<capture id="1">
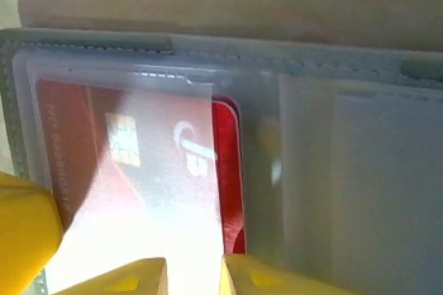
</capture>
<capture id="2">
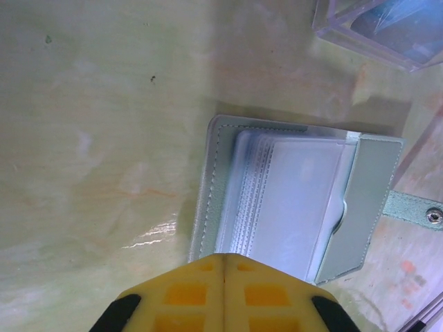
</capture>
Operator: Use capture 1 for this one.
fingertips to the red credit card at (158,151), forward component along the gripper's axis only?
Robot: approx. 0.012 meters
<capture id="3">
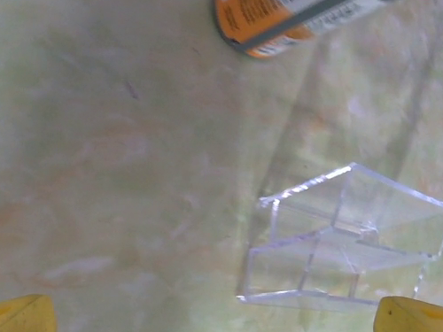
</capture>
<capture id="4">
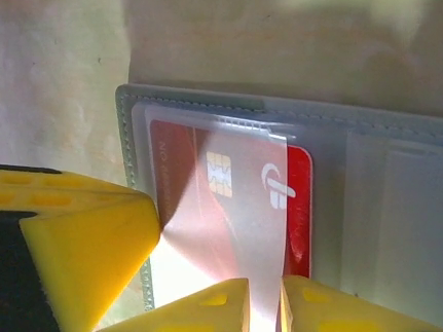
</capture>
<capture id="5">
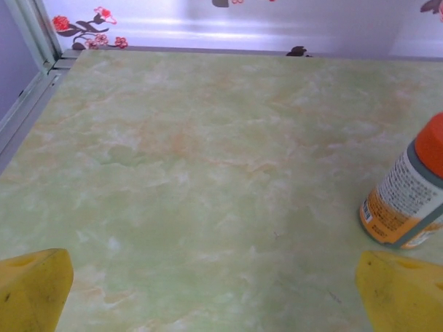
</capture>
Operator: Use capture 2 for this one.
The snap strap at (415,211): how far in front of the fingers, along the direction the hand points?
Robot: approx. 0.092 meters
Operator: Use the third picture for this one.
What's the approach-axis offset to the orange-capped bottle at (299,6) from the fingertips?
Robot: approx. 0.105 meters
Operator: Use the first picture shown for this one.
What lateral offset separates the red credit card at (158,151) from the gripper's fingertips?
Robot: 0.007 meters to the left
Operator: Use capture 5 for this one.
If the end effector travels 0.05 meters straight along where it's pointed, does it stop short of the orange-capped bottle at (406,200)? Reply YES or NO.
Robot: YES
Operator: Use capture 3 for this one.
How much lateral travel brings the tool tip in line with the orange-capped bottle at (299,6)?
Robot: 0.037 meters to the right
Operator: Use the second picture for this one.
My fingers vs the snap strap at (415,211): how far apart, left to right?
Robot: 0.141 meters to the right
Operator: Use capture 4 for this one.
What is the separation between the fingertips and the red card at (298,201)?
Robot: approx. 0.023 meters
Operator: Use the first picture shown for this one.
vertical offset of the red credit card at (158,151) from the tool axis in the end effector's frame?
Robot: 0.021 meters up
